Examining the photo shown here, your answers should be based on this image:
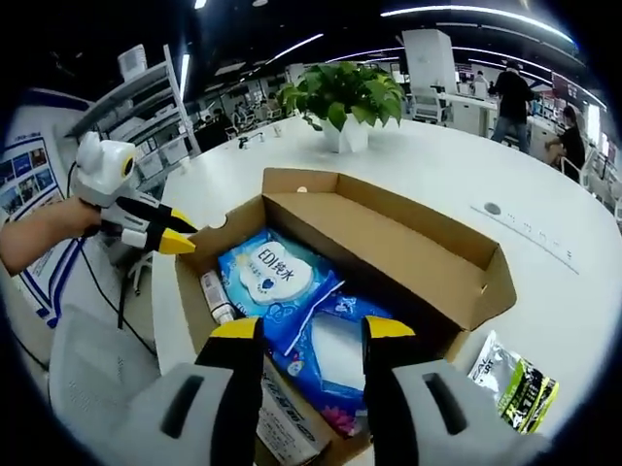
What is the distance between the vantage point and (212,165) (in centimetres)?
91.0

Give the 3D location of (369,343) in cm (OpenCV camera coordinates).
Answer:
(2.5, 4.8, 7.5)

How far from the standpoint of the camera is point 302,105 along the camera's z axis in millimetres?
502

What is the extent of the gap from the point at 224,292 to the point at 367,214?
23.0cm

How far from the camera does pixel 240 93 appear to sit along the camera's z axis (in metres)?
5.05

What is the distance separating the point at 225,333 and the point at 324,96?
0.55m

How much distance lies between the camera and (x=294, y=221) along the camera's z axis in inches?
9.32

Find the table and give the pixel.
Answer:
[564,243]

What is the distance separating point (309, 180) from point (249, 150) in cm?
71.8

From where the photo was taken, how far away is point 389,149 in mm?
573

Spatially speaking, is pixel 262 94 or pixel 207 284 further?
pixel 262 94

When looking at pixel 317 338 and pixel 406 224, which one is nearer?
pixel 317 338

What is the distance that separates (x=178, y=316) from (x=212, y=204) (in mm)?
356

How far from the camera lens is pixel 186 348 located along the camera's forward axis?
8.15 inches

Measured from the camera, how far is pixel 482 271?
0.591 ft

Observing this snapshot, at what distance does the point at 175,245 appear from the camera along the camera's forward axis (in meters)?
0.20

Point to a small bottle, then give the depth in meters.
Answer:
[216, 296], 0.233 meters

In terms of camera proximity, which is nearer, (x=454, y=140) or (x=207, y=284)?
(x=207, y=284)

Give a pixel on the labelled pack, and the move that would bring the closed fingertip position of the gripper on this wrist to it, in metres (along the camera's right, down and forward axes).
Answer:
(267, 272), offset (-0.064, -0.004, 0.109)

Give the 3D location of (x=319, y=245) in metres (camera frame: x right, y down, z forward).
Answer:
(0.008, 0.016, 0.211)
